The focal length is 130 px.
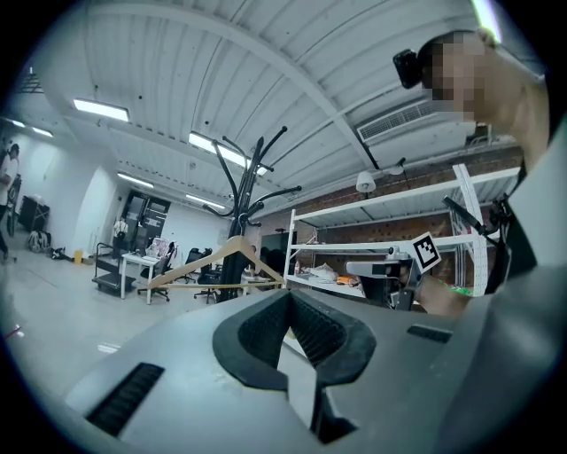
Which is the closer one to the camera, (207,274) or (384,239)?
(384,239)

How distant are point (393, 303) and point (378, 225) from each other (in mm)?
1740

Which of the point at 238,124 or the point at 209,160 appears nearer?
the point at 238,124

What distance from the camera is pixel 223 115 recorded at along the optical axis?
1.42 metres

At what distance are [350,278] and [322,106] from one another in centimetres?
183.6

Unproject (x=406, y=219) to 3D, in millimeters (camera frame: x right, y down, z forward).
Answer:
(1488, -75, 1322)

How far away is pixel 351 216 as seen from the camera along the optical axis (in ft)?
5.30

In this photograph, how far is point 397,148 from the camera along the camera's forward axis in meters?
1.19

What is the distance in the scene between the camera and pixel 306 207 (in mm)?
2839

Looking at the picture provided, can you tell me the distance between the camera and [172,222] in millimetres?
4176

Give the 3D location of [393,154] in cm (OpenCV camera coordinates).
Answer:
(135.5, -89.0, 128.9)

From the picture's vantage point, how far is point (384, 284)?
0.23 meters

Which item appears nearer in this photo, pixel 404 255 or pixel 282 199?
pixel 404 255

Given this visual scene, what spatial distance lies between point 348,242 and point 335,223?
348 millimetres

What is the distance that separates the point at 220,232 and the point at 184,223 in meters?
1.46

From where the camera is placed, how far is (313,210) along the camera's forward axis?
8.653 feet

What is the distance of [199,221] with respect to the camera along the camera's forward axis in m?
4.78
